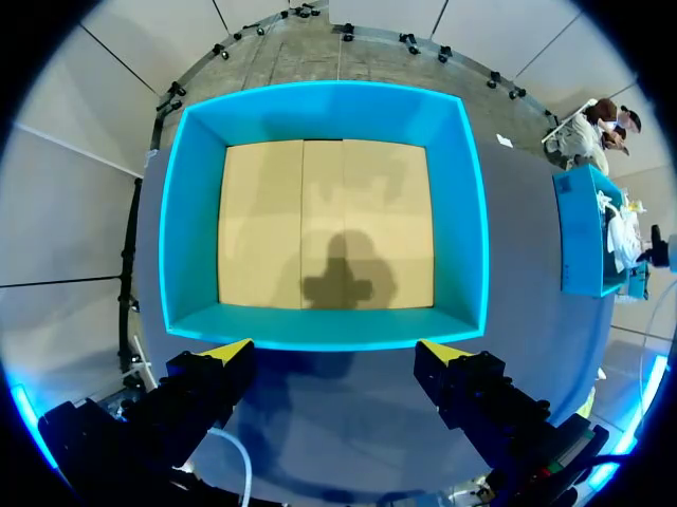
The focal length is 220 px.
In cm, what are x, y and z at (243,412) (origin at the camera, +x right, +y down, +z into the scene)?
(-18.6, 30.8, 34.3)

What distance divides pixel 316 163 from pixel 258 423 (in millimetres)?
504

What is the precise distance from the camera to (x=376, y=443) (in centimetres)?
34.4

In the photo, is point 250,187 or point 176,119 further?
point 176,119

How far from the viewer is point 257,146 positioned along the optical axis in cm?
33.7

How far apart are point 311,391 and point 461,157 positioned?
42.8cm

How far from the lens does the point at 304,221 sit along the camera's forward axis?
33.9cm

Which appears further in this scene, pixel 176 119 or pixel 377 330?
pixel 176 119

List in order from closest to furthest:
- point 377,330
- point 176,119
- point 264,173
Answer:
point 377,330 < point 264,173 < point 176,119

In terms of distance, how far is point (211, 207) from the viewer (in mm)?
312

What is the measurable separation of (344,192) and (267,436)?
503mm

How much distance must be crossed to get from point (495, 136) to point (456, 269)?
62.93 inches

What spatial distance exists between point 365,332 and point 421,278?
0.512 feet

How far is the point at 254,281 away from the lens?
339 millimetres

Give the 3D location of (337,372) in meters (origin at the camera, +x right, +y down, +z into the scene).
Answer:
(0.002, 0.192, 0.344)

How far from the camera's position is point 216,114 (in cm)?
23.3

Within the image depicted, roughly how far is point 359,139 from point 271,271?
0.261 metres

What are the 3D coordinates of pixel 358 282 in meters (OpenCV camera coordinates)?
(0.033, 0.036, 0.340)

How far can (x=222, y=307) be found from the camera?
312 millimetres

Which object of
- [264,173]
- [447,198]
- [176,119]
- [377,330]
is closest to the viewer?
[377,330]

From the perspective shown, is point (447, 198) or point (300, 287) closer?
point (447, 198)

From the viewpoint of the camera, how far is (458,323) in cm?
23.9

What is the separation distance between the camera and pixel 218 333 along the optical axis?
211 mm
